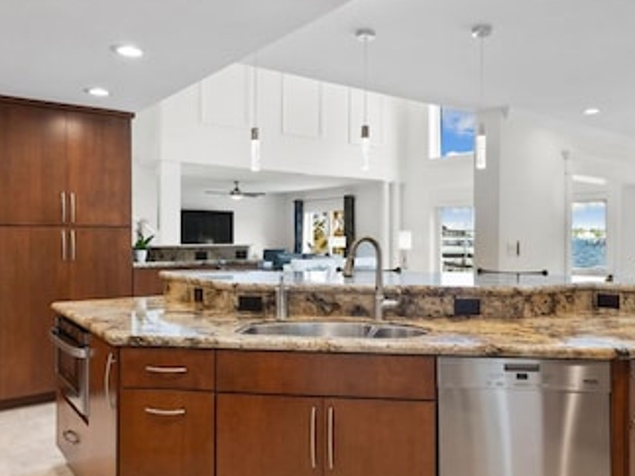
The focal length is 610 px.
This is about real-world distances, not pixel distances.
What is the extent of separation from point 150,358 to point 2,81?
2.58m

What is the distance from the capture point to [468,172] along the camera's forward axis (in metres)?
9.04

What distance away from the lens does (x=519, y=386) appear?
6.77 feet

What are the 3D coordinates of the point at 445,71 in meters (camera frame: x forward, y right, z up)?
(4.23, 0.90, 1.17)

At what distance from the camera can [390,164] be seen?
33.1 feet

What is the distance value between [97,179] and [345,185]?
6770mm

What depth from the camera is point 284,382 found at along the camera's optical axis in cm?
221

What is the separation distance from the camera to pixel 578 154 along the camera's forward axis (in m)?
6.27

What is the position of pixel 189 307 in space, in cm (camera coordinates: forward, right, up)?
(330, -68, -37)

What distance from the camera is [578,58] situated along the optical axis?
3.87 meters

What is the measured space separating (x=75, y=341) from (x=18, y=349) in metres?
1.81

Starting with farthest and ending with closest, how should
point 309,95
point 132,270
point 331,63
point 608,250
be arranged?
point 309,95, point 608,250, point 132,270, point 331,63

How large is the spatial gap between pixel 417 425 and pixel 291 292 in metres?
1.05

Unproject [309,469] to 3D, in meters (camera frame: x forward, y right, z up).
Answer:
(2.20, -0.03, -0.83)

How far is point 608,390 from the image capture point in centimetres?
202

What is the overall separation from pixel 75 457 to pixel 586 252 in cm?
683

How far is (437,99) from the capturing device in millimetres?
5050

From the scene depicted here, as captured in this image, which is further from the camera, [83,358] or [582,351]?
[83,358]

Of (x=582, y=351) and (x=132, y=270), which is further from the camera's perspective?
(x=132, y=270)

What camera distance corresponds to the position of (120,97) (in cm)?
439

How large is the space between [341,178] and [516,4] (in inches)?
264

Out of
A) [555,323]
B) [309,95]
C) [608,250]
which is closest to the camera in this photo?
[555,323]

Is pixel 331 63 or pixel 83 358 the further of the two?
pixel 331 63
